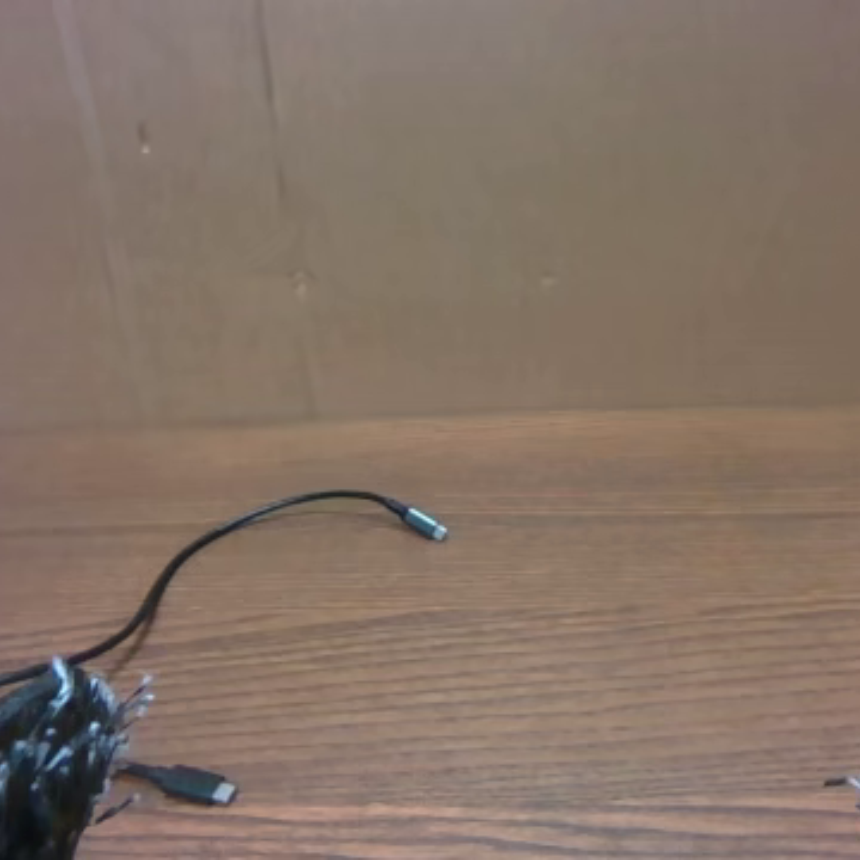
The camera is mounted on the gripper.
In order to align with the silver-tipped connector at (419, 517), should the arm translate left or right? left
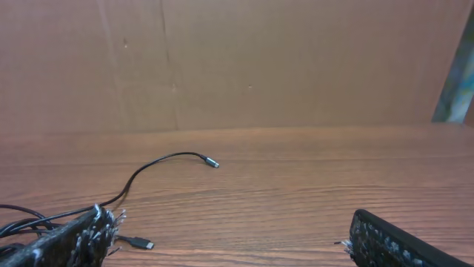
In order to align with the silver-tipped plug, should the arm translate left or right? left
